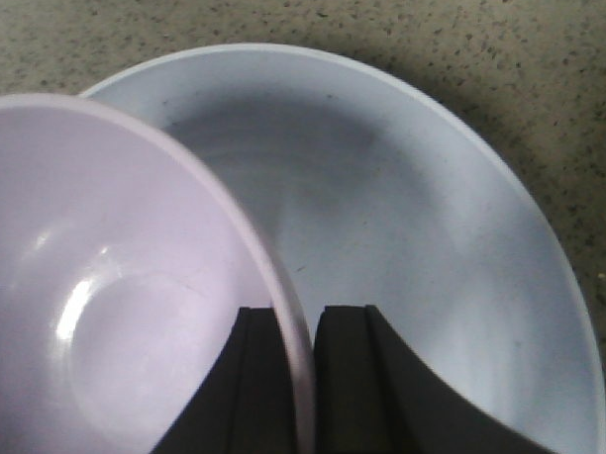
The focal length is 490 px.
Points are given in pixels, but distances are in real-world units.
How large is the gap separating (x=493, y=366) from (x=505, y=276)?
0.092 feet

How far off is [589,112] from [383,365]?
0.132 metres

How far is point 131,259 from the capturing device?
0.515 ft

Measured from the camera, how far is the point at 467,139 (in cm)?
14.6

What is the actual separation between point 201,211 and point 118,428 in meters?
0.078

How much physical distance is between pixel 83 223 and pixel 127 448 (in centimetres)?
7.1

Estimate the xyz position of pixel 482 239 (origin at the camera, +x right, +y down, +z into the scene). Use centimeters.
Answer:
(5.5, 0.4, 15.2)

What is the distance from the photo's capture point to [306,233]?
0.175 metres

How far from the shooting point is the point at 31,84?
8.82 inches

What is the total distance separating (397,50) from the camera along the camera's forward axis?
0.188 meters

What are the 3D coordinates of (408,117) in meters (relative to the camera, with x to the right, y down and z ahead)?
(0.033, -0.035, 0.155)

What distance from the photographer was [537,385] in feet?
0.465

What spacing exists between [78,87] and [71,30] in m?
0.030

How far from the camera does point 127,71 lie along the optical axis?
0.581 ft

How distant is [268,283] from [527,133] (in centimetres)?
12.4

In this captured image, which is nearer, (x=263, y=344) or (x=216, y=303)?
(x=263, y=344)

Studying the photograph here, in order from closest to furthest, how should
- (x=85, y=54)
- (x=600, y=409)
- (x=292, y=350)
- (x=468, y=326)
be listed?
(x=292, y=350)
(x=600, y=409)
(x=468, y=326)
(x=85, y=54)

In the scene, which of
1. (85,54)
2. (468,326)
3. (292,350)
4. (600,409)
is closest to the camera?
(292,350)

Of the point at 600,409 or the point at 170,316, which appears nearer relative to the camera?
the point at 600,409

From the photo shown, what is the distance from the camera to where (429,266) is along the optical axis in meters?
0.163

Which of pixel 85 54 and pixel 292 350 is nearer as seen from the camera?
pixel 292 350

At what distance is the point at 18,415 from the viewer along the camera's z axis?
155 mm

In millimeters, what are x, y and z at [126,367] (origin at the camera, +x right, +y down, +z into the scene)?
(-56, 45, 159)
